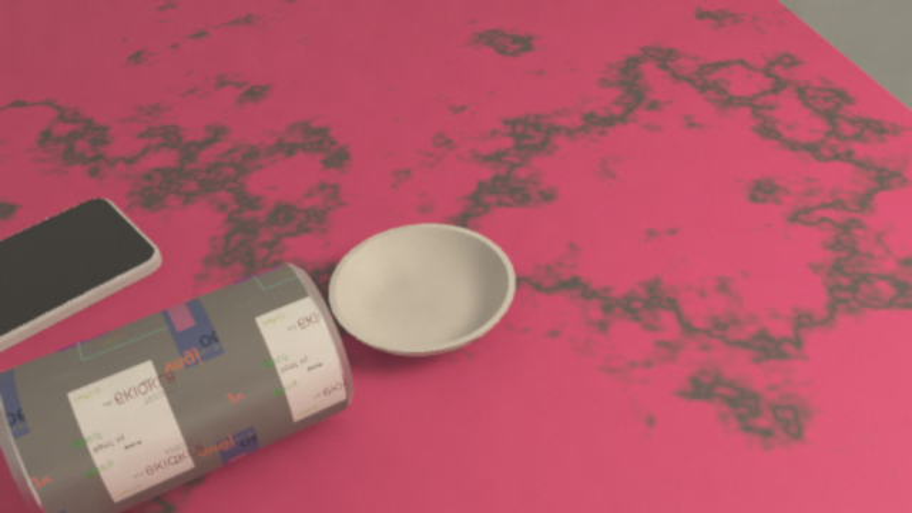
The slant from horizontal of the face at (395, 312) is 0°.
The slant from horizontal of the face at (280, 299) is 11°.
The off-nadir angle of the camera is 49°.
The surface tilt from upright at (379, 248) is 33°.
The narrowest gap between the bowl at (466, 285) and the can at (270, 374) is 0.5 inches.
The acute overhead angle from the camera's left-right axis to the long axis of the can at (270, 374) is 29°.
